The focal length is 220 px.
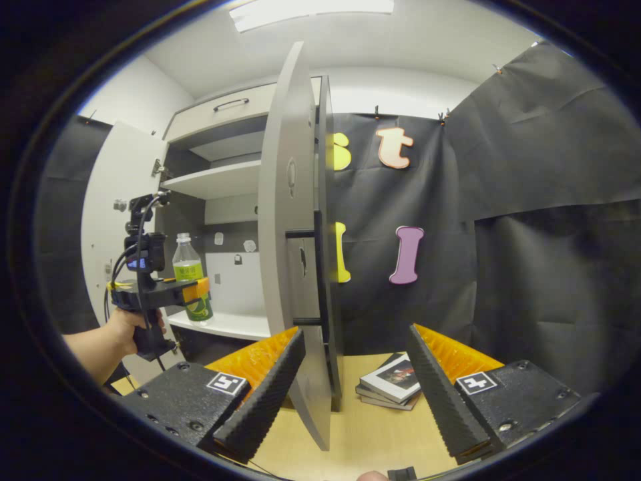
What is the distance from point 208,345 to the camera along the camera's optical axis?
0.706 meters

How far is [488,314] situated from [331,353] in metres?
0.750

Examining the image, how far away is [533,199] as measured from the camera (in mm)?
391

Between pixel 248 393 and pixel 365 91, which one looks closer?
pixel 248 393

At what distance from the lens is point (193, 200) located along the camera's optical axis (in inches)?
27.50

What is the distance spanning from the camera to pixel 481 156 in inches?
25.07

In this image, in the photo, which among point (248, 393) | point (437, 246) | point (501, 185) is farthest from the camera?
point (437, 246)

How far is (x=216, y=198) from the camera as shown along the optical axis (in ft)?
2.491

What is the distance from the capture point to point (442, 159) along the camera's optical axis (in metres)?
0.897

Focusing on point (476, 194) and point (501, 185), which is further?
point (476, 194)

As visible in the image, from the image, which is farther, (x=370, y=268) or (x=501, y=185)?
(x=370, y=268)

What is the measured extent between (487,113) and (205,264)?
4.408 feet

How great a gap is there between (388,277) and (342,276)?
0.708 feet

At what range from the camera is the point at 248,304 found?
2.481 feet

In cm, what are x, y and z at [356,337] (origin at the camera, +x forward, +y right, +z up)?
(95.6, 16.4, -54.8)

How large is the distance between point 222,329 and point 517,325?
971 mm

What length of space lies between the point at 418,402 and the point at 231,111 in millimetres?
1129

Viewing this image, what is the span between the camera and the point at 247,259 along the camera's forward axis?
0.754 metres

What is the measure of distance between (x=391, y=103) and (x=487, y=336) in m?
1.513

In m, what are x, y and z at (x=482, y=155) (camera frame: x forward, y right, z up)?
(0.626, 0.647, 0.414)

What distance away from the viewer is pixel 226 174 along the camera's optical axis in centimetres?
51.1

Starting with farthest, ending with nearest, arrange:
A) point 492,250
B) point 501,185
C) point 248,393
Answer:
point 492,250, point 501,185, point 248,393

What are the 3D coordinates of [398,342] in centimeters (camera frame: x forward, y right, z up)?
(92.8, 38.2, -59.8)
